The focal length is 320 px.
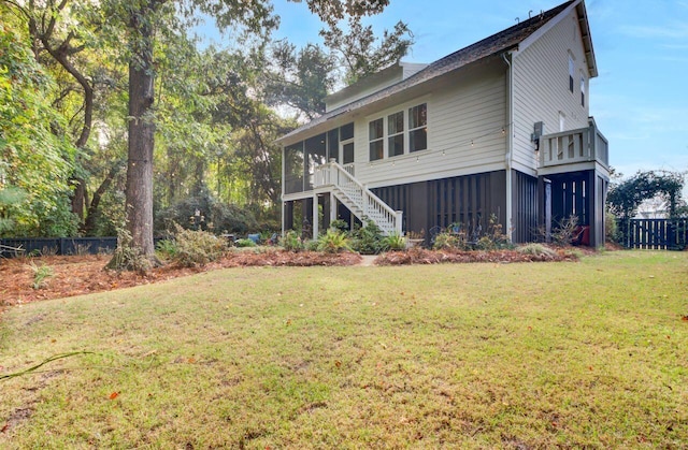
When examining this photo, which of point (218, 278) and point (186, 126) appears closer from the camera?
point (218, 278)

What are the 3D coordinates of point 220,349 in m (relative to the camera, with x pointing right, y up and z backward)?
(-1.04, -1.06, -2.75)

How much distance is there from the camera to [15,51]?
5.42 meters

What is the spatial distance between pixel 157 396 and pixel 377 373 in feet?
4.85

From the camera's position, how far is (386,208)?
1016cm

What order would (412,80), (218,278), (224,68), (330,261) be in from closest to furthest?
(218,278), (330,261), (224,68), (412,80)

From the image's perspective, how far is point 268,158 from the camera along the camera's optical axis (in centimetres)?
2130

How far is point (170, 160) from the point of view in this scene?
21.9 meters

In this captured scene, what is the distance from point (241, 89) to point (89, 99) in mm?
7689

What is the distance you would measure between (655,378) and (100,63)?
17.6m

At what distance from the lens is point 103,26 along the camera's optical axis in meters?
6.51

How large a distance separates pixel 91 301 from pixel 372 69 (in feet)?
67.0

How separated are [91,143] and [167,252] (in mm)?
8216

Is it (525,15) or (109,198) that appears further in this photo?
(109,198)

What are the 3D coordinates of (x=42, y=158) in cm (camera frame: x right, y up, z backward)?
(-614, 136, -662)

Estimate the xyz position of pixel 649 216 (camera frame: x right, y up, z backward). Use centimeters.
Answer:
(1211, 34, -1287)

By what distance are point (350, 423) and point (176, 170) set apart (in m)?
23.6

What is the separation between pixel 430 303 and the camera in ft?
12.0

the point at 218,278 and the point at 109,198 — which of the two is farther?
the point at 109,198

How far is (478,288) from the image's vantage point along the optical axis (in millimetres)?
4254

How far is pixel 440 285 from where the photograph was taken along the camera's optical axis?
4.53 m

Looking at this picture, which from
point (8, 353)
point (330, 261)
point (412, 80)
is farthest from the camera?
point (412, 80)

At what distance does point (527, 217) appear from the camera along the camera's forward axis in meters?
9.74
